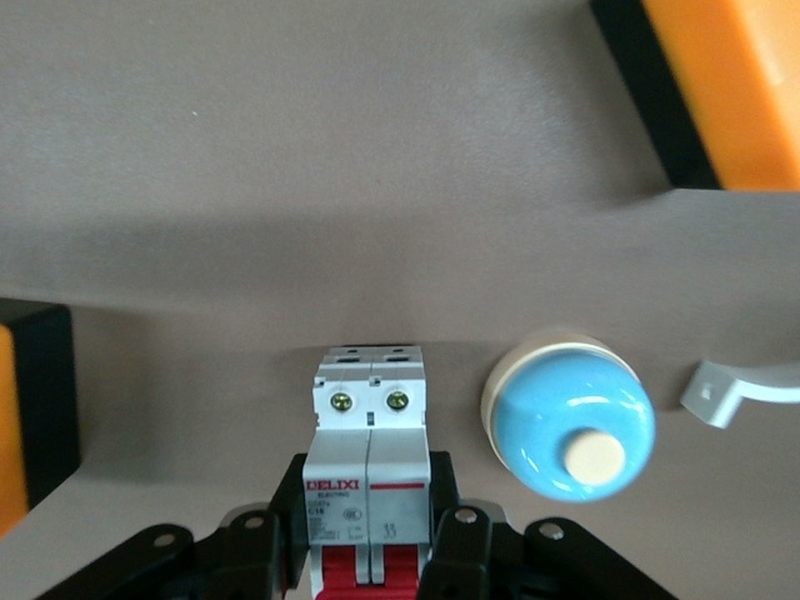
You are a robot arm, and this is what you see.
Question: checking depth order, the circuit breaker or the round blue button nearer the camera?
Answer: the circuit breaker

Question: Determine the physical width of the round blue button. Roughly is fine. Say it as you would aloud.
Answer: six centimetres

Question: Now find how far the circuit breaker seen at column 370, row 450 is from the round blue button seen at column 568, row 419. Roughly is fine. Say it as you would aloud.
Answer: seven centimetres

